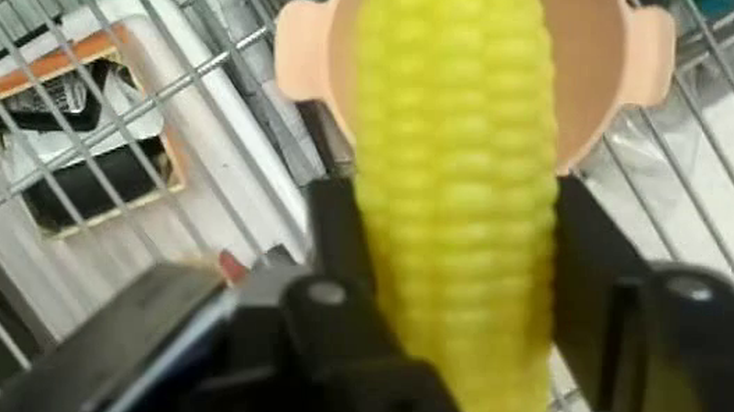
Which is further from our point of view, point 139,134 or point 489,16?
point 139,134

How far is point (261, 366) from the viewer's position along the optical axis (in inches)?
4.70

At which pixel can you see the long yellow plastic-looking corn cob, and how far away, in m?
(453, 130), 0.149 m

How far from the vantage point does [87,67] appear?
782 millimetres

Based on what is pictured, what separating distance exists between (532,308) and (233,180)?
2.389 ft

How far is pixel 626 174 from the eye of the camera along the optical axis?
95.3 centimetres

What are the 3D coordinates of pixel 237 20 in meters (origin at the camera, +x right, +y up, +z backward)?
(-0.126, 0.180, -0.973)

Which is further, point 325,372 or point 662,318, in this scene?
point 662,318

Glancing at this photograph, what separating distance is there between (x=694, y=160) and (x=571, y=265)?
917 millimetres

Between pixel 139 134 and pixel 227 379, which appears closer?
pixel 227 379

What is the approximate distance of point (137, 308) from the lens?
0.387 ft

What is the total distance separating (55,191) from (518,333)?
676mm

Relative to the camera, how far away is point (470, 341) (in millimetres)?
153

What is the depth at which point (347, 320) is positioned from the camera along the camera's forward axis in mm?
121

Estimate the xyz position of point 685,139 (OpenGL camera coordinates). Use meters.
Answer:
(0.303, 0.065, -1.006)

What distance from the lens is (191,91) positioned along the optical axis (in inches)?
33.35

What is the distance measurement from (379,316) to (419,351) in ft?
0.106

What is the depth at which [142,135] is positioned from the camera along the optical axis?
0.786 m
